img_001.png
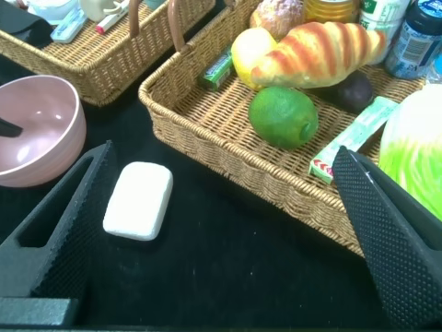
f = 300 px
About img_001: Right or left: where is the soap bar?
Left

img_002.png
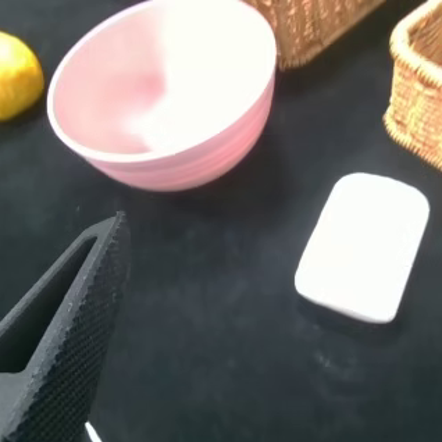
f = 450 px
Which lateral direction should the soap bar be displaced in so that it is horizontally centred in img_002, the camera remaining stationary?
Left

